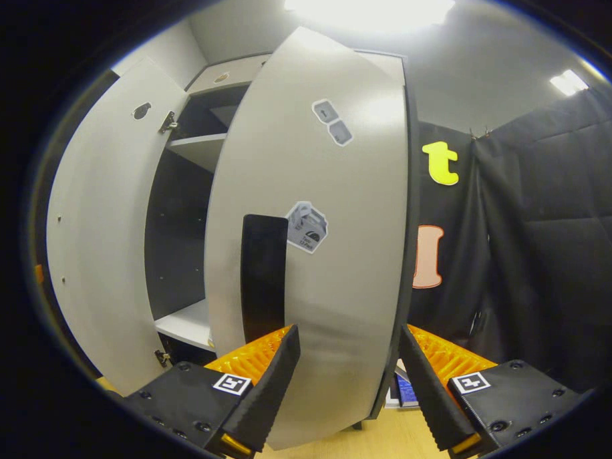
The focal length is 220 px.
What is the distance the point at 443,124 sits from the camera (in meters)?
0.937

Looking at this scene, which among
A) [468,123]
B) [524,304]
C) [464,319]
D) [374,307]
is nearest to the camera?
[374,307]

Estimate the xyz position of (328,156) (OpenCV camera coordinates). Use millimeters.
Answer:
(26, -112, 270)

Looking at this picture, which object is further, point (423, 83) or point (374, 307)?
point (423, 83)

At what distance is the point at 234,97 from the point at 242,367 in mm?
589

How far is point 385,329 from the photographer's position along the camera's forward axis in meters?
0.265

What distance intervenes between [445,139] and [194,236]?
1.290 meters

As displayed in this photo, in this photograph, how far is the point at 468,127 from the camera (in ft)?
2.967

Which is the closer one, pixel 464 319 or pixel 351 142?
pixel 351 142

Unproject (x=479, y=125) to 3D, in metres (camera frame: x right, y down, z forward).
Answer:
(1.043, -0.793, 0.867)

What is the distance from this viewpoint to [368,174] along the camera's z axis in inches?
10.84

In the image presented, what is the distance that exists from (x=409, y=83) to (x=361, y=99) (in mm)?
158

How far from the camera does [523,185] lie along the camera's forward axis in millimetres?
504

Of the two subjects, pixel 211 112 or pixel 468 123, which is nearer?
pixel 211 112

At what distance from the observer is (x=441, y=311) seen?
79.2 cm

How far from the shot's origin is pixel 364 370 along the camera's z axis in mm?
259

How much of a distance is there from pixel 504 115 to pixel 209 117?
1.399m

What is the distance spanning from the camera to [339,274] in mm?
265

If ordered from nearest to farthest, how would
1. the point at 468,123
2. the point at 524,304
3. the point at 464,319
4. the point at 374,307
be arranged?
the point at 374,307 < the point at 524,304 < the point at 464,319 < the point at 468,123

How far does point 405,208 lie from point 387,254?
0.082 m

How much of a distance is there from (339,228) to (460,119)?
4.471 ft

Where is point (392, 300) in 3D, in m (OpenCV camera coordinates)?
(0.120, 0.115, 0.270)

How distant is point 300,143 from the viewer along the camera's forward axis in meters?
0.266
